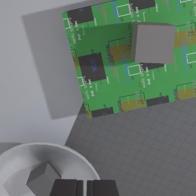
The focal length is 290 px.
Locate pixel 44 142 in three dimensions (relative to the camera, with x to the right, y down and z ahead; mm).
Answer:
(-71, 59, 383)

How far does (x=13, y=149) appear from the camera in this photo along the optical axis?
15.17 inches

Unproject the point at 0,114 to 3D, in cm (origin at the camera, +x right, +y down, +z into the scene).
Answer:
(-14.0, 2.4, 41.6)

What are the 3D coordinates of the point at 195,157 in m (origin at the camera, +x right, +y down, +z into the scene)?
(0.147, 0.090, 0.442)

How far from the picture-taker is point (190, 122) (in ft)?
1.39

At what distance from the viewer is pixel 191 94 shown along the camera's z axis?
375 millimetres

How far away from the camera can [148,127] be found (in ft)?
1.39

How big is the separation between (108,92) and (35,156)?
0.16 metres

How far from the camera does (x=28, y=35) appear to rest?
1.246ft

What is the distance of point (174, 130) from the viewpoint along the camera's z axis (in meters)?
0.43

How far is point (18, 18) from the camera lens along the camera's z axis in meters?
0.37

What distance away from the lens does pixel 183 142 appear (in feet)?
1.42

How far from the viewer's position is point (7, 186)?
1.446 ft
